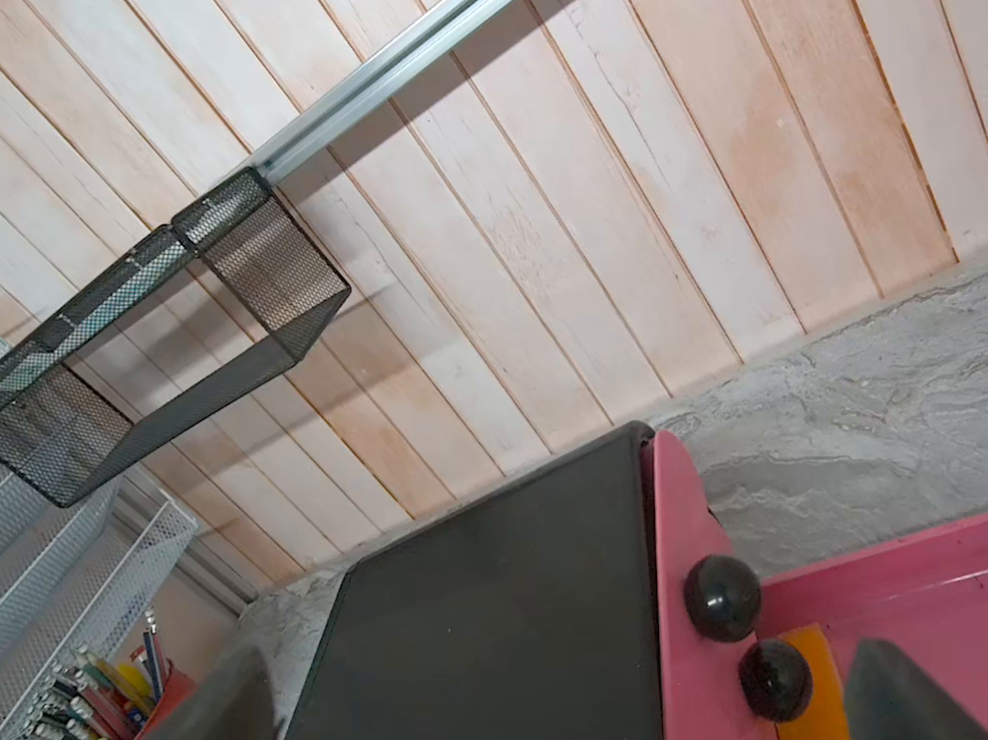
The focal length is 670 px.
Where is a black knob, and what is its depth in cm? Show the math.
Pixel: (723, 587)
Endpoints: (685, 598), (761, 598)
Size in pixels = 761 - 685 = 76 px
Real size ≈ 3.1 cm
Distance from the camera = focal length * real size / size in pixels = 670 * 3.1 / 76 = 27.3 cm
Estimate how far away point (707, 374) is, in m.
0.670
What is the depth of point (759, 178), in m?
0.573
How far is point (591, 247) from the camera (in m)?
0.625
